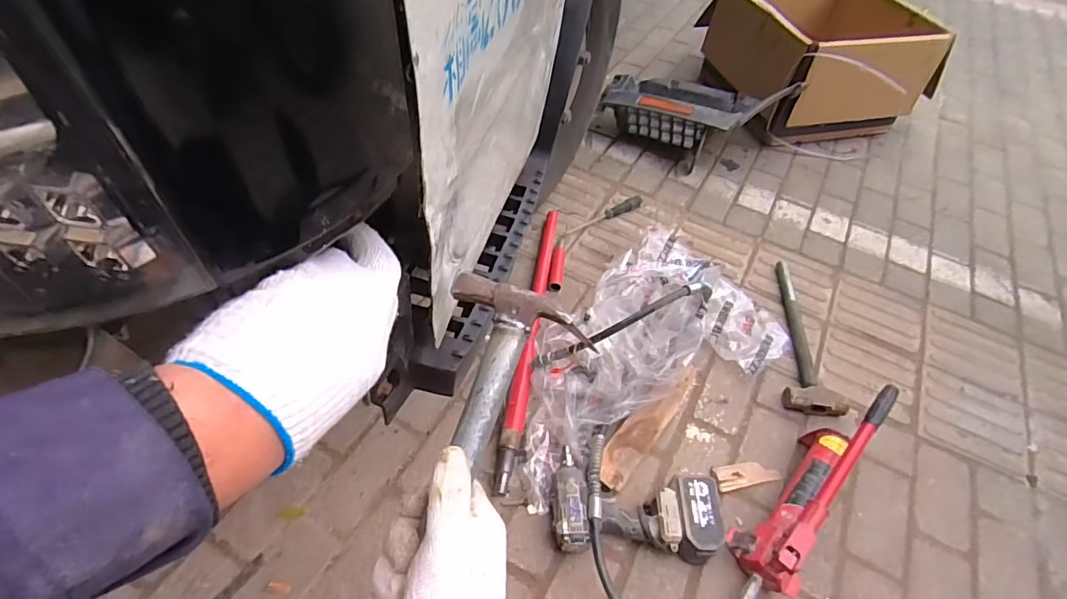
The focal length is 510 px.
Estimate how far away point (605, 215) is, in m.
1.299
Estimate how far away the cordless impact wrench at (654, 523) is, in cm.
82.8
